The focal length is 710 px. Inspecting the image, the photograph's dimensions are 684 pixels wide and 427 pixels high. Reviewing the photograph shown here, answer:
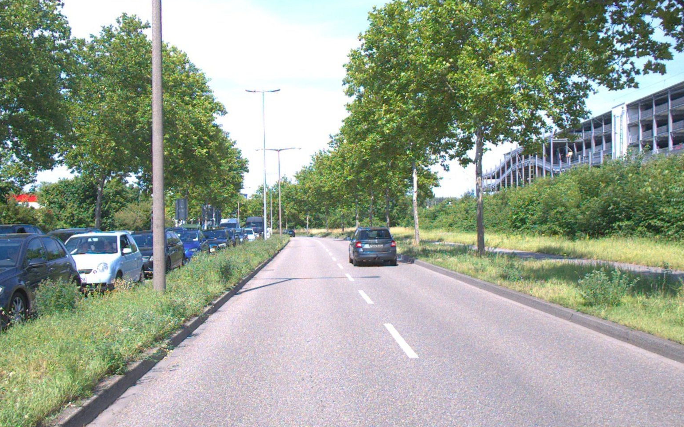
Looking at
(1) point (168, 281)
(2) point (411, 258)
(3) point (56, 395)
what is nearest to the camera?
(3) point (56, 395)

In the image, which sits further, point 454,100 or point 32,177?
point 32,177

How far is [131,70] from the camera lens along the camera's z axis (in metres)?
39.7

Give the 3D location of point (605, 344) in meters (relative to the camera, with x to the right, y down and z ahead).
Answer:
(3.33, 1.58, 9.11)

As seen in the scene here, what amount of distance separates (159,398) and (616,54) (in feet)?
38.5

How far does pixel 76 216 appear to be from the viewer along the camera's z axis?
58.8m

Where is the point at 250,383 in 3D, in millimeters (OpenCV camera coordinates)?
(-885, 1572, 6887)

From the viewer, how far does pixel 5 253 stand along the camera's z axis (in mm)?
12580

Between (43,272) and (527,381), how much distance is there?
8006 millimetres

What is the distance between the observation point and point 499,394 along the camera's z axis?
6.55 meters

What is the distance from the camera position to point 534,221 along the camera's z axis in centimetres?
5114

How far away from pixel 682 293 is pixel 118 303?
28.8ft

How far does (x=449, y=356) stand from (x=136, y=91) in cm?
3762

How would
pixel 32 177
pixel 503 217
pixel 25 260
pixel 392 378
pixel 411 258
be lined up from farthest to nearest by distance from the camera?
pixel 503 217 > pixel 32 177 > pixel 411 258 > pixel 25 260 > pixel 392 378

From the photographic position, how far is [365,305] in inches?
530

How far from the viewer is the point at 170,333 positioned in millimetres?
9082

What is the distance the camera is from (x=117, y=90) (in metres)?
35.2

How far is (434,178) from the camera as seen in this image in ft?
184

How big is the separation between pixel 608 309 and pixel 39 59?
813 inches

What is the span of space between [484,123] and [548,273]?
30.6ft

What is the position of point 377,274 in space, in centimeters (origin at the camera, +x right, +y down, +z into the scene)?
(107, 174, 2141)

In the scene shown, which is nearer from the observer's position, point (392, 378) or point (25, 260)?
point (392, 378)

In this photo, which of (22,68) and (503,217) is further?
(503,217)
